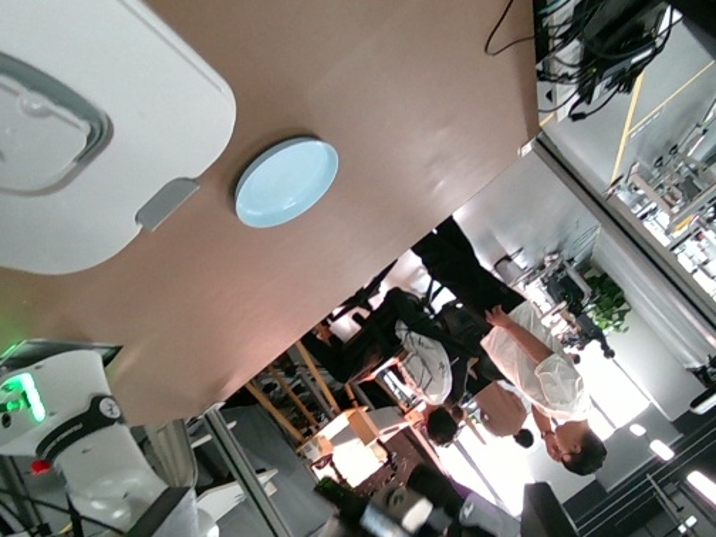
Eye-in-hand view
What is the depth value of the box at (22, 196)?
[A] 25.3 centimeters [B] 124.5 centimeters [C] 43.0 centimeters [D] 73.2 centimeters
C
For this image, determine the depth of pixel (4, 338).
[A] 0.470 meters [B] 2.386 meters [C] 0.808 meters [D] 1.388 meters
C
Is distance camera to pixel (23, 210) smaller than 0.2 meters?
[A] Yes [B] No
B
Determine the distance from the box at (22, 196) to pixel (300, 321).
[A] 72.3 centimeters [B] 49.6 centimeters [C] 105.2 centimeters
C
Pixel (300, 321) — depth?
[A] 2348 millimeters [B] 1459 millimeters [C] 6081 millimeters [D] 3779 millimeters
B
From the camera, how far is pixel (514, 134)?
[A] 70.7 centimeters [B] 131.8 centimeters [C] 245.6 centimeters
B
